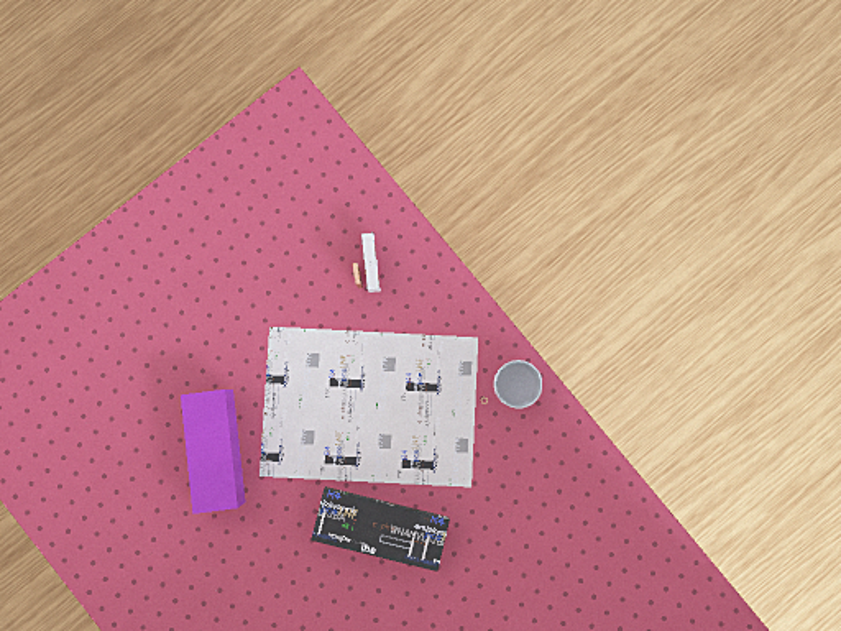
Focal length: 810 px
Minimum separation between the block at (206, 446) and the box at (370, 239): 23.5cm
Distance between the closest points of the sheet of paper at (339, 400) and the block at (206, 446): 2.3cm
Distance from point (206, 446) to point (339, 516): 20.3cm
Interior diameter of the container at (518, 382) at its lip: 6.1cm
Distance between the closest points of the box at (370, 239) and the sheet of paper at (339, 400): 5.6cm
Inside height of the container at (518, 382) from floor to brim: 3.3cm
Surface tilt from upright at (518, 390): 90 deg
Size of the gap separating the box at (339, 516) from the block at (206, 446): 10.3cm
